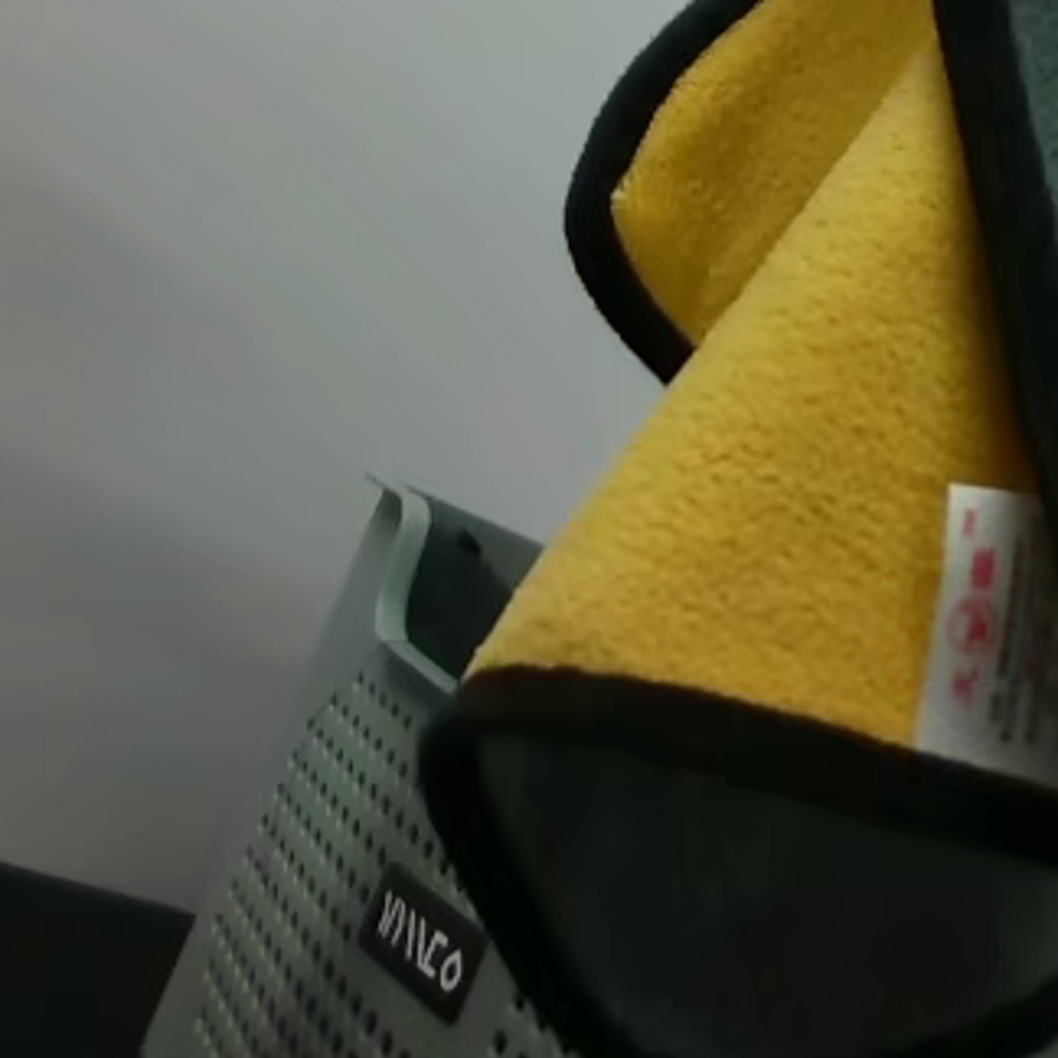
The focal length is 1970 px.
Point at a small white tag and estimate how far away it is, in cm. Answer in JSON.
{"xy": [997, 625], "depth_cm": 19.8}
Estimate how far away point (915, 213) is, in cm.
21.3
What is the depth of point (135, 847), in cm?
73.4
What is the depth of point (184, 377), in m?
0.72
